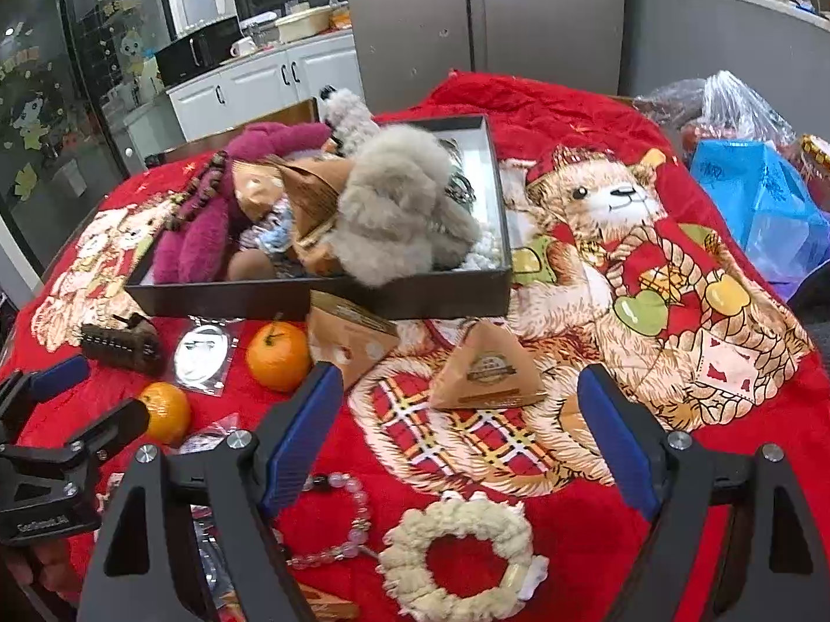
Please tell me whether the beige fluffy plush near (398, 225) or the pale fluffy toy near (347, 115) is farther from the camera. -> The pale fluffy toy
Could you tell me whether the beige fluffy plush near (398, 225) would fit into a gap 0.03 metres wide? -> Nope
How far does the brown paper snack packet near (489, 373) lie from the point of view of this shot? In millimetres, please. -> 153 millimetres
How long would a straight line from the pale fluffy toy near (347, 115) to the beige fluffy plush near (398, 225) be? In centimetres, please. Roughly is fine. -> 11 centimetres
